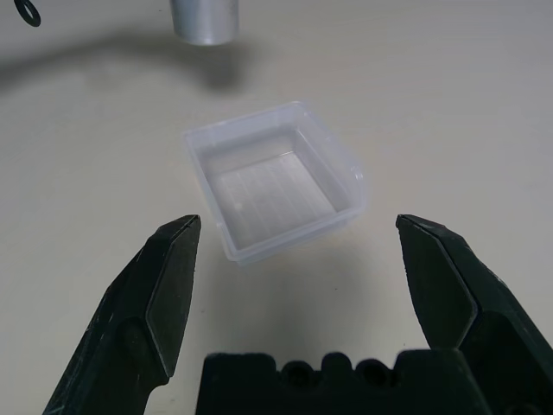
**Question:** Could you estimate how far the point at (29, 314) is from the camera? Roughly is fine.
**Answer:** That's 21 cm.

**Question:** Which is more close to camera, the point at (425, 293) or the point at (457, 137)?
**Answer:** The point at (425, 293), it seems.

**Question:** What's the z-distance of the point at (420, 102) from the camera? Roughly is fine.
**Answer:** The point at (420, 102) sits about 35 cm away.

